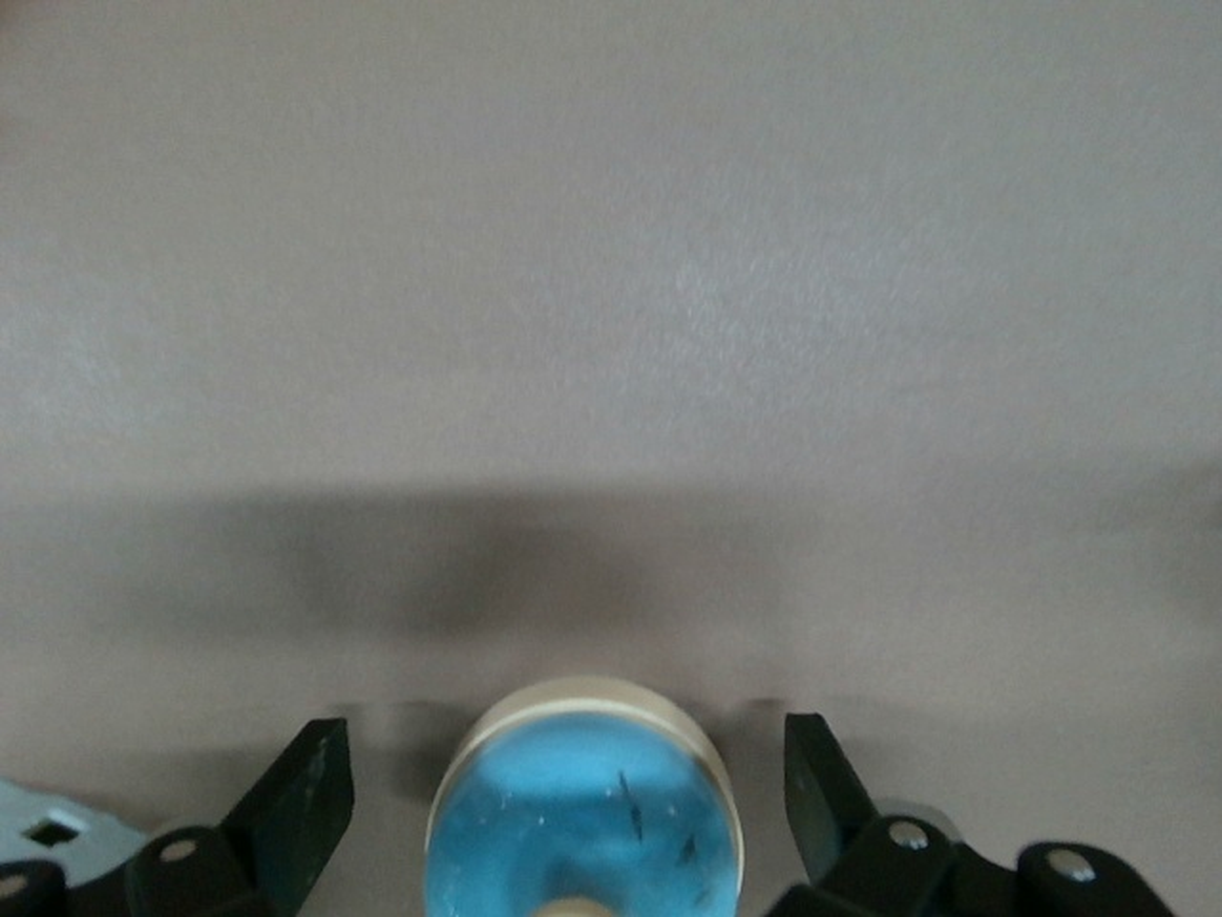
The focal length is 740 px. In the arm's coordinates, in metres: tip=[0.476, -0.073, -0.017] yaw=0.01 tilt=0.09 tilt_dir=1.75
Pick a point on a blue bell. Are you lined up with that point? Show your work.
Blue bell: pixel (579, 810)
Spot straight below the gripper: (566, 730)
Offset right in the image ≈ 0.005 m
Offset up in the image ≈ 0.000 m
Image right, in the arm's axes = (cos(yaw), sin(yaw)) = (cos(0.01), sin(0.01)) = (1.000, 0.010)
Image up, in the arm's axes = (-sin(yaw), cos(yaw)) = (-0.010, 1.000)
Move = offset right × image right + offset up × image up = 0.005 × (1.000, 0.010) + 0.000 × (-0.010, 1.000) = (0.005, 0.000) m
Goal = tip + move = (0.476, -0.073) + (0.005, 0.000) = (0.481, -0.073) m
Length of the move = √(0.005² + 0.000²) = 0.005 m
Lined up (within 0.02 m)? 0.005 < 0.02, so yes
